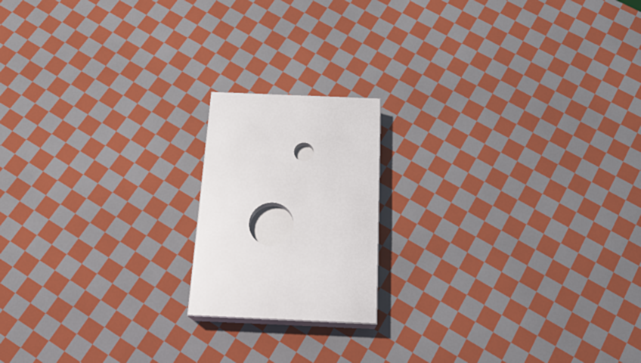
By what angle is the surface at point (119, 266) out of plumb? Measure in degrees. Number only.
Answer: 90
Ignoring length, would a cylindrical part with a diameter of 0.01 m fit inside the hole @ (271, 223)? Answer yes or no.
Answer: yes
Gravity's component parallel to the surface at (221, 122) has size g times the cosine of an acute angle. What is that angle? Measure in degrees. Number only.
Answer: 90
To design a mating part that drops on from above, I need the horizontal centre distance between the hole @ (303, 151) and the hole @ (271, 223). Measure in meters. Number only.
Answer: 0.03
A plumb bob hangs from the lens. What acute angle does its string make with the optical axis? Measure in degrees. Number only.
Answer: 19
